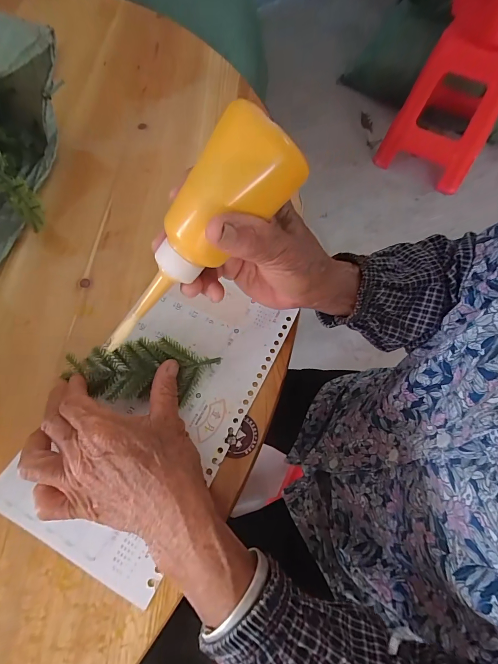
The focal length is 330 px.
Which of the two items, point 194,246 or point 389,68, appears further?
point 389,68

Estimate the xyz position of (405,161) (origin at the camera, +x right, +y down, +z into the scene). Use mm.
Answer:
(578, -626, 1218)

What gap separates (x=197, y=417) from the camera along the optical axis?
26.8 centimetres

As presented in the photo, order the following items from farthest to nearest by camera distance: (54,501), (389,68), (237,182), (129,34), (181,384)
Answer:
(389,68) > (129,34) > (181,384) > (54,501) > (237,182)

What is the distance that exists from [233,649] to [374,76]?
1.704m

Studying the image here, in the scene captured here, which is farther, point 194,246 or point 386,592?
point 386,592

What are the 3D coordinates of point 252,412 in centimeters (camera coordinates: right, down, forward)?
(0.3, 6.6, 27.0)

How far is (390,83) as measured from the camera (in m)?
1.287

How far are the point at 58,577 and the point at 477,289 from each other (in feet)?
1.231

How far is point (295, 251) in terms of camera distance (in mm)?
209

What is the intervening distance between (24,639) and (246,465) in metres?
0.172

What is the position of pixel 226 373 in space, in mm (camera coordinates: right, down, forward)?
(-19, 36, 285)

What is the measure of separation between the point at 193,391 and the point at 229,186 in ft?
0.543

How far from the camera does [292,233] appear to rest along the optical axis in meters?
0.218

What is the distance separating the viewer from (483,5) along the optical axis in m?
0.878

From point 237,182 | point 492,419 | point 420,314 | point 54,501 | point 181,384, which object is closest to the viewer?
point 237,182

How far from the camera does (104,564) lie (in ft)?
0.737

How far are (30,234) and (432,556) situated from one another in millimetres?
456

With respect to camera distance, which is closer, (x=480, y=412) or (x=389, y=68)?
(x=480, y=412)

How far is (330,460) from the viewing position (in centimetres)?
41.0

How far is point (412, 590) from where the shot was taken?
0.298 meters

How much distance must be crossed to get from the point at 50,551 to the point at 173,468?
0.370 feet

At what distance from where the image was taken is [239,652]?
0.575 ft
